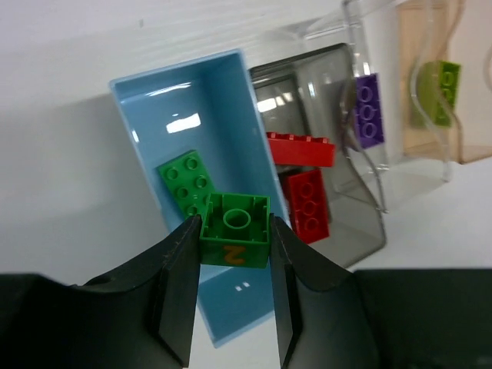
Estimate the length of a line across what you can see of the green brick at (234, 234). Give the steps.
Physical size ≈ 3.5 cm
Opposite edges: (233, 266), (237, 195)
Apparent size = √((237 - 233)² + (266 - 195)²) = 71 px
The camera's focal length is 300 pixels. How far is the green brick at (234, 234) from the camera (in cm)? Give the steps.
Distance = focal length · physical size / apparent size = 300 · 3.5 / 71 = 14.8 cm
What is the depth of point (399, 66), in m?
0.30
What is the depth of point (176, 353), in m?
0.09
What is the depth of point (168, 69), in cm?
15.6
